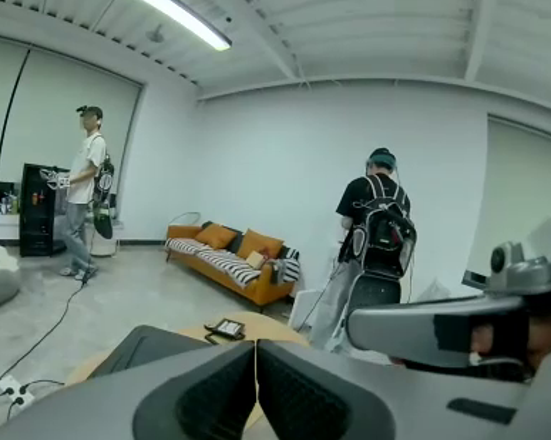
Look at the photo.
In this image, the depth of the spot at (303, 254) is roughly 8 feet.
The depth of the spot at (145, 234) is 10 feet.
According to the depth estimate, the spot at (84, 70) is 6 feet from the camera.
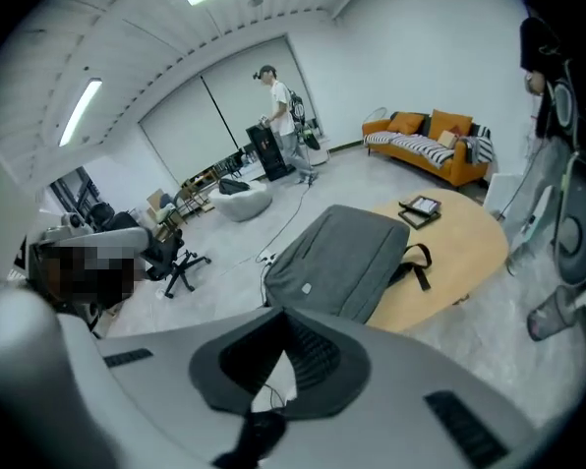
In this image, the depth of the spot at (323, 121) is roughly 8 feet.
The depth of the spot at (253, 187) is 7 feet.
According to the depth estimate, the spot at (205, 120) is 7 feet from the camera.
